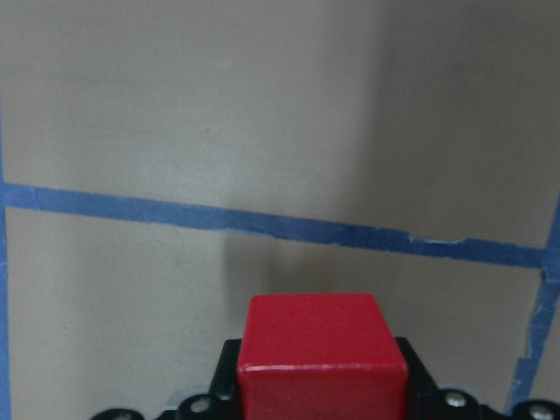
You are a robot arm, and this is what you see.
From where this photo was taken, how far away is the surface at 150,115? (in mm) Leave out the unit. 164
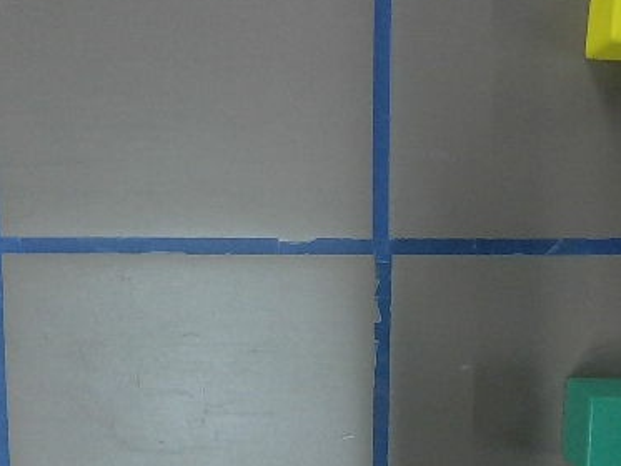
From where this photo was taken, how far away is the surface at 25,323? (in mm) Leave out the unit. 475
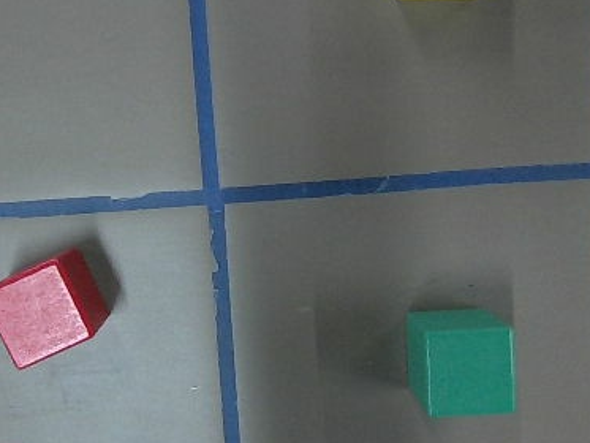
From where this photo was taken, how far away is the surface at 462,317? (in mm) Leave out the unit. 442
